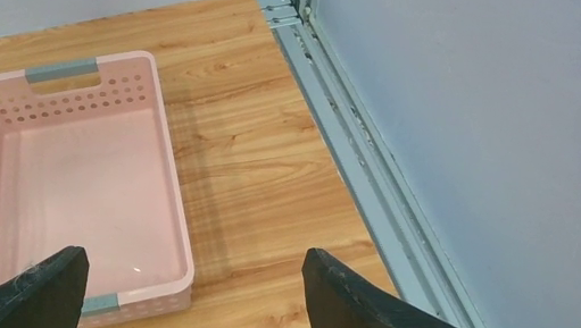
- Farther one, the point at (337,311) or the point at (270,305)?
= point at (270,305)
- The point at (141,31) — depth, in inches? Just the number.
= 27.0
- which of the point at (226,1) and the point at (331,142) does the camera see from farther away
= point at (226,1)
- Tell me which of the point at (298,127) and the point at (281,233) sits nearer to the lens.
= point at (281,233)
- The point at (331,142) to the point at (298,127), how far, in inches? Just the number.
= 1.8
